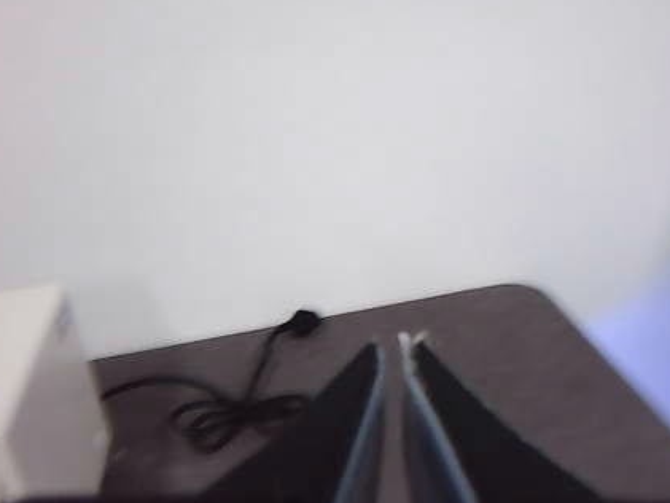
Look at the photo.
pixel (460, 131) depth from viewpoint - 86.8 centimetres.
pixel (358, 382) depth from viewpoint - 11.0 centimetres.
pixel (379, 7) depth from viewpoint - 78.2 centimetres.
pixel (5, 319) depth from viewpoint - 62.0 centimetres.
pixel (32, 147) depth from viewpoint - 79.0 centimetres.
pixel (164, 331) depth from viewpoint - 93.0 centimetres.
